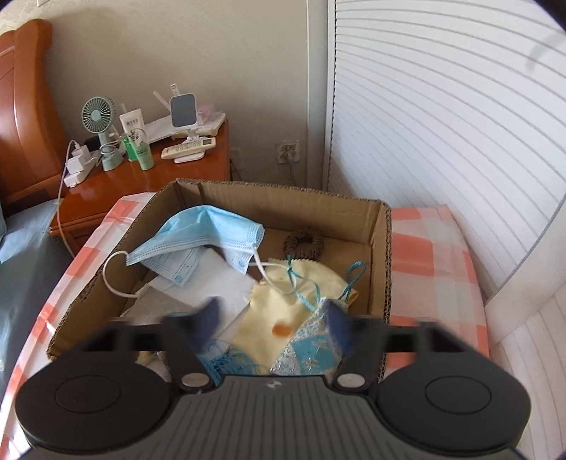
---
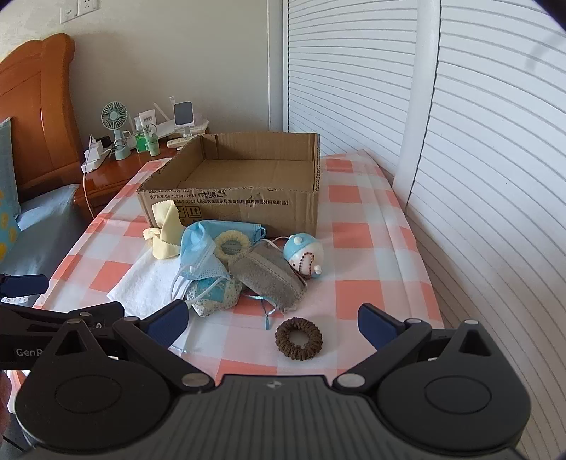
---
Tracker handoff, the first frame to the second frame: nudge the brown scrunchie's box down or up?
down
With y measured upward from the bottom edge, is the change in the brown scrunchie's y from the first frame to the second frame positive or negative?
negative
